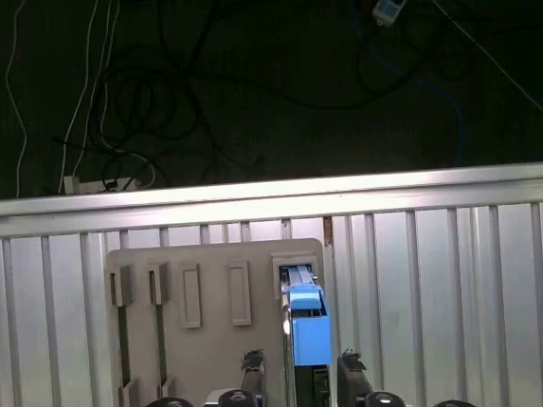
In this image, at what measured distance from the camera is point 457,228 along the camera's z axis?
0.360 meters

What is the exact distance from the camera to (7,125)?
124.6 cm

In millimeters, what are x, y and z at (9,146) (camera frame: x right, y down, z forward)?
(-871, -189, 1242)

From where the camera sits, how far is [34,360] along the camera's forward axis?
0.363 metres

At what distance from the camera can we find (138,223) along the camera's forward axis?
0.366 m

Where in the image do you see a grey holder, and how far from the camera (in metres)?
(210,269), 0.353 metres

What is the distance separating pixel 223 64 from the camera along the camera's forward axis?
47.72 inches

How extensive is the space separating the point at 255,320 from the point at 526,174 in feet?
0.966

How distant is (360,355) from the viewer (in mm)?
357

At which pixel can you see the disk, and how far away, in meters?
(311,338), 0.201 meters

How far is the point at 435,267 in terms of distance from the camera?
359 mm

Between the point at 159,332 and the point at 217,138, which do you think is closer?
the point at 159,332

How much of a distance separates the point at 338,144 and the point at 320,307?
1.049 meters

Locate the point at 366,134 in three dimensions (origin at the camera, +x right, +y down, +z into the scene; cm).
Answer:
(30.3, -22.0, 120.4)

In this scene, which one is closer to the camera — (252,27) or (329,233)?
(329,233)

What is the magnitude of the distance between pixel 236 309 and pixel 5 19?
4.730ft

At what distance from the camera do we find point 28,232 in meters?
0.367

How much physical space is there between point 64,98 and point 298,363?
1.323 meters
